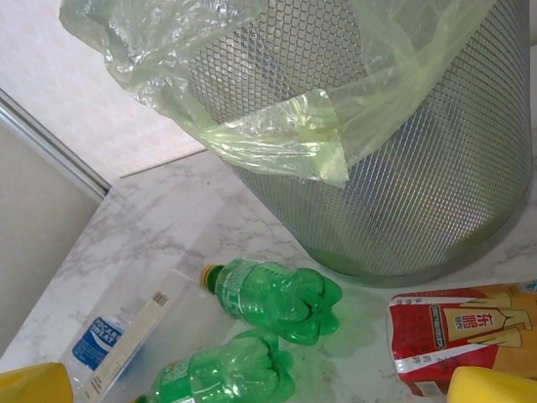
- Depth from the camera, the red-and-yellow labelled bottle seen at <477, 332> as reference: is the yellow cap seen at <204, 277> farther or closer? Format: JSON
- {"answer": "farther"}
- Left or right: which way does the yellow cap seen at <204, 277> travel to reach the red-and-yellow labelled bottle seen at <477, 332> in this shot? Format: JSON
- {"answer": "right"}
